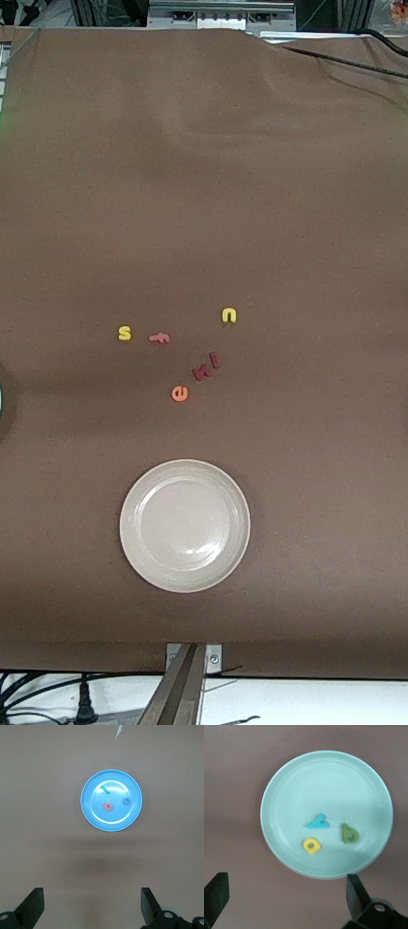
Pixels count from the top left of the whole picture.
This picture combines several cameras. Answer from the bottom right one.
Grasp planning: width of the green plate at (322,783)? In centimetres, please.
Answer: approx. 20.1 cm
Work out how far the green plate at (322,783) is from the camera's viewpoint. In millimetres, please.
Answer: approx. 316 mm
